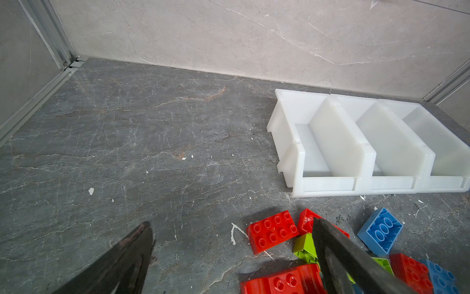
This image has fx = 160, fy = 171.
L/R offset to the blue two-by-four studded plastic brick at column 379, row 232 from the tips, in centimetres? Best guess: 21.4 cm right.
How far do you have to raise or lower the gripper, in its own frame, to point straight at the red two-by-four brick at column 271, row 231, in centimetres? Move 11.1 cm down.
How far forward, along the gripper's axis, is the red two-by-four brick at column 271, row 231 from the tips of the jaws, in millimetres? 82 mm in the pointing direction.
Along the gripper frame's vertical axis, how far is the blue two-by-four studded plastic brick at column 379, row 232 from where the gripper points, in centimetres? It's 13.5 cm down.
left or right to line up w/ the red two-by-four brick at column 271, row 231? Right, I think.
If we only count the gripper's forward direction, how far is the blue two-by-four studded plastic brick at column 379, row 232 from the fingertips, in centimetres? 9.5 cm along the approach axis.
